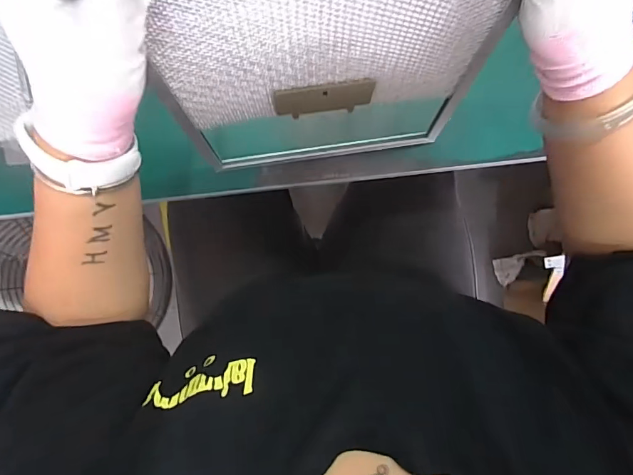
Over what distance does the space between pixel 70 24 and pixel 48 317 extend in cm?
21.6

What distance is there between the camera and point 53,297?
314 millimetres

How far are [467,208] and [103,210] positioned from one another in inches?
43.27

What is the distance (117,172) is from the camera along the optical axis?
0.276m

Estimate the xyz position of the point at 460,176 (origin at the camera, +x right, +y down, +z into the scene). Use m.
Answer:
(0.409, -0.167, 1.175)

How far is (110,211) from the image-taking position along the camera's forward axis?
11.45 inches

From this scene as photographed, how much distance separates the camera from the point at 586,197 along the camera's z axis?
332mm

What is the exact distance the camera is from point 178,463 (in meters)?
0.230

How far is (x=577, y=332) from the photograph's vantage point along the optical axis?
29.4 centimetres

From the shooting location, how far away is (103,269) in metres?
0.309

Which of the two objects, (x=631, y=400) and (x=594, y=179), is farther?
(x=594, y=179)

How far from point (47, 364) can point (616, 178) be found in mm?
446

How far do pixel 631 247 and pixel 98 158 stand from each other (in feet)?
1.300

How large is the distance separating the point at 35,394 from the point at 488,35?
16.22 inches

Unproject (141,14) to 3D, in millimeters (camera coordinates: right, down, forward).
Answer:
(-84, -106, 209)

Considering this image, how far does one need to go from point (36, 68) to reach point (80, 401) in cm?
20.8

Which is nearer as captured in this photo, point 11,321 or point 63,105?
point 63,105

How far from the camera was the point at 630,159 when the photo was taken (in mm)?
300

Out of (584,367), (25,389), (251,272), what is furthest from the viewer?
(251,272)

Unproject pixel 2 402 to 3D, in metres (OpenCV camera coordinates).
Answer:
(-0.215, 0.114, 0.277)

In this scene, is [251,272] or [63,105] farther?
[251,272]

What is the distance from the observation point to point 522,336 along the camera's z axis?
0.321 m

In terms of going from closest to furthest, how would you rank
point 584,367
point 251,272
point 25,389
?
1. point 584,367
2. point 25,389
3. point 251,272
